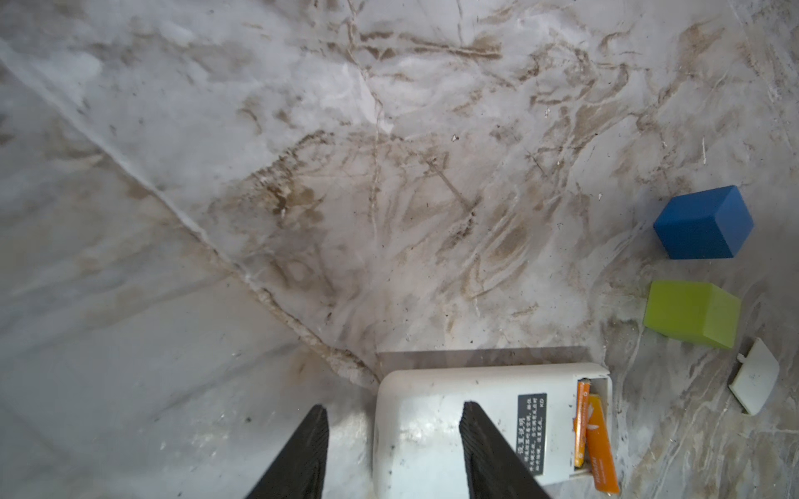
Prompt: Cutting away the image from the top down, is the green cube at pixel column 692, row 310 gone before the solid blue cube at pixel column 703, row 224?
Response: no

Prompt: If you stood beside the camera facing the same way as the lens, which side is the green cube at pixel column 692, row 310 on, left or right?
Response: right

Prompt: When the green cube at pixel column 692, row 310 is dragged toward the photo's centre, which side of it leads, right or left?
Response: left

